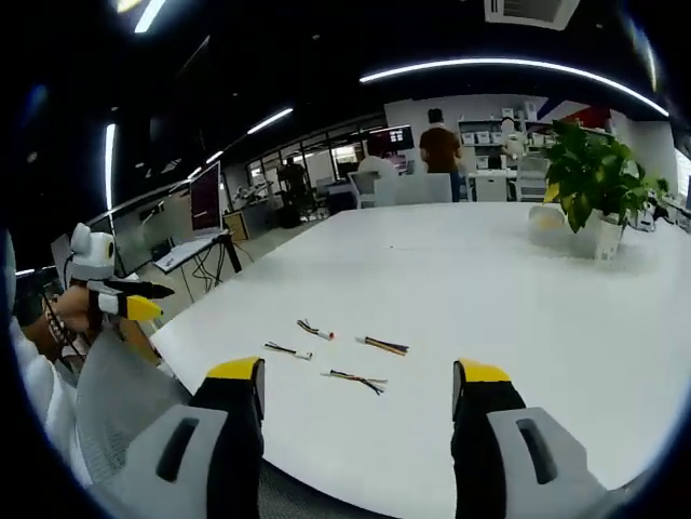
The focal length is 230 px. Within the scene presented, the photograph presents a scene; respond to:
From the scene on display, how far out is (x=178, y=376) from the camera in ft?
0.95

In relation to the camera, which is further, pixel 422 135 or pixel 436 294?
pixel 422 135

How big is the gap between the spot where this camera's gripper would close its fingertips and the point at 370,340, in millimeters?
210

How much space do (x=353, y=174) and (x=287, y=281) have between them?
2.14 metres

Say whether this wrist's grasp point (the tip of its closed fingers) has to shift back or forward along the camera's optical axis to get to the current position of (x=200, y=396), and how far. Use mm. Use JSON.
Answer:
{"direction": "back", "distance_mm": 65}

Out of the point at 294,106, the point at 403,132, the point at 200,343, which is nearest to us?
the point at 200,343

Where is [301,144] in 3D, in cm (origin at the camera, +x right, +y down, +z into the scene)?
(-130.2, -297.7, 505.6)

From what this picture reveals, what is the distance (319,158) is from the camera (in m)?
5.25

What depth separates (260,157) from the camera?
16.894 ft

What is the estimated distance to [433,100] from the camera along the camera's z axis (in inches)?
158.71

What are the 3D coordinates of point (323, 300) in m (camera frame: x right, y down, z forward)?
(-0.063, 0.075, 0.466)

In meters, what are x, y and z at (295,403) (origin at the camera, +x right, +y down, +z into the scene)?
(-0.074, 0.176, 0.242)

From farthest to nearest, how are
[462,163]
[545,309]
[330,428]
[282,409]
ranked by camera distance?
[462,163]
[545,309]
[282,409]
[330,428]

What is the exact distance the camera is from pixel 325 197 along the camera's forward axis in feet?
17.08

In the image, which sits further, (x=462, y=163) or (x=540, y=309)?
(x=462, y=163)

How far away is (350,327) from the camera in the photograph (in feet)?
1.21

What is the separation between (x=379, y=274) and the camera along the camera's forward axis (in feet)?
1.71

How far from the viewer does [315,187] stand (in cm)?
534.4

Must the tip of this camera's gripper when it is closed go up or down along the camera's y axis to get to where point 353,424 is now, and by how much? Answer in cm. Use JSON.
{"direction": "down", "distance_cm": 12.0}

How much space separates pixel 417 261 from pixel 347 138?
17.774ft

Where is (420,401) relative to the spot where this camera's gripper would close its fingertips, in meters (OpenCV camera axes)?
(0.063, 0.099, 0.088)

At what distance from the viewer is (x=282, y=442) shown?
189 mm

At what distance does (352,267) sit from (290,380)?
13.65 inches

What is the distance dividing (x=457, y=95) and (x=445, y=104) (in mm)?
379

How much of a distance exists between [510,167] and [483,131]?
1440 millimetres

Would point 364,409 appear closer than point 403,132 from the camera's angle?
Yes

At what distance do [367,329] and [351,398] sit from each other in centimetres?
13.0
